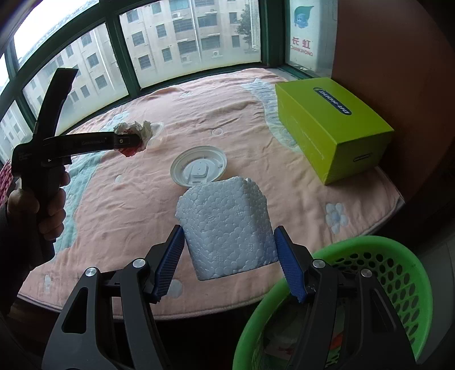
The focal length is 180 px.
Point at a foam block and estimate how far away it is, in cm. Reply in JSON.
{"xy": [224, 224], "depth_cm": 10.9}
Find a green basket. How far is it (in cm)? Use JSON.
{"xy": [369, 256], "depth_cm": 16.3}
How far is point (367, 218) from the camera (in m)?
0.201
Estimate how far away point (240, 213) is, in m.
0.112
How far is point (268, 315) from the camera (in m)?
0.127
